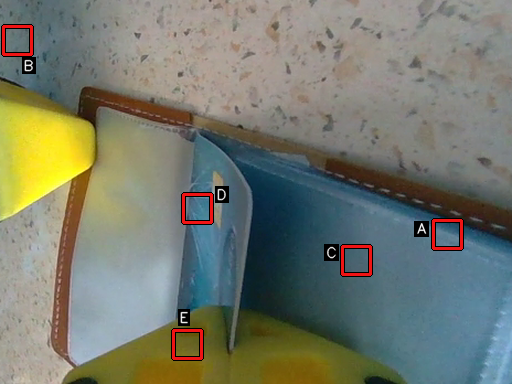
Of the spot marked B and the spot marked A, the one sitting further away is the spot marked B.
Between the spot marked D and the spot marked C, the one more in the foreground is the spot marked C.
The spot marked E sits 75 millimetres from the camera.
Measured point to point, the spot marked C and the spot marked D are 44 millimetres apart.
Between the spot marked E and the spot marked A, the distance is 46 millimetres.
